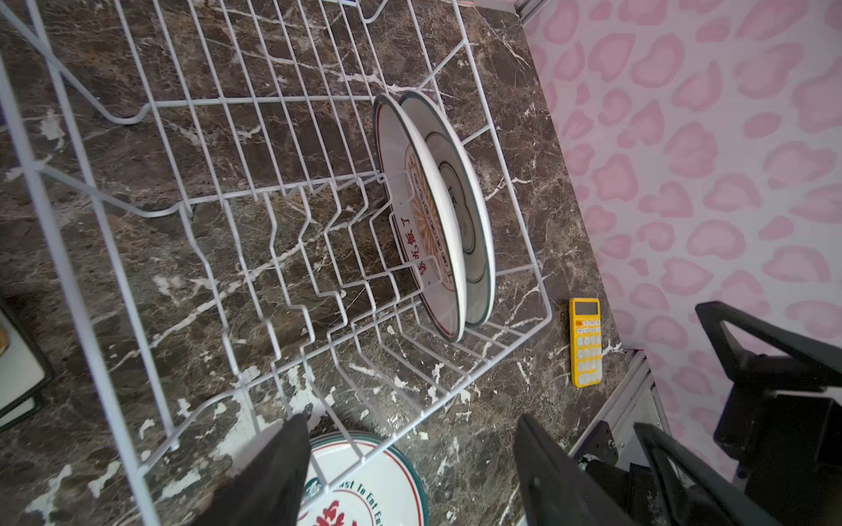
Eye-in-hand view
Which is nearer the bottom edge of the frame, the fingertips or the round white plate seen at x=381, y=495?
the round white plate seen at x=381, y=495
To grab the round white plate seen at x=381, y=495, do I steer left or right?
left
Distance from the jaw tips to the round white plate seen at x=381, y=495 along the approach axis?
10.4 centimeters
